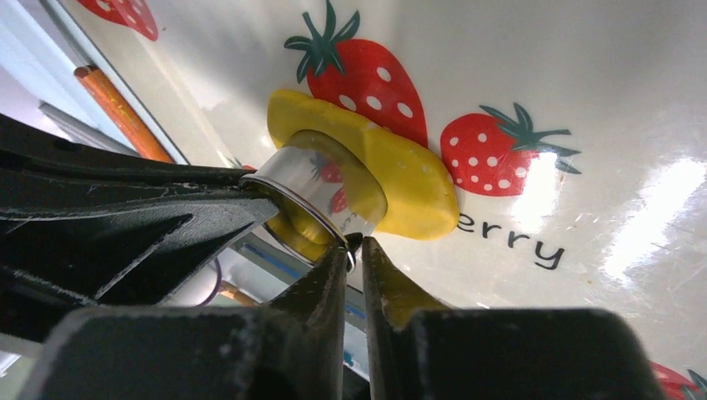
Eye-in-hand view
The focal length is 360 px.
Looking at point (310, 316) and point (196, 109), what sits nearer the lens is point (310, 316).
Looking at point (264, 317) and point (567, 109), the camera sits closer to point (264, 317).
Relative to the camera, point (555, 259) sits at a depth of 12 cm.
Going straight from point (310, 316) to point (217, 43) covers 12 cm.
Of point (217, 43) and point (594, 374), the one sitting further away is point (217, 43).
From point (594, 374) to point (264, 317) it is 3 cm.
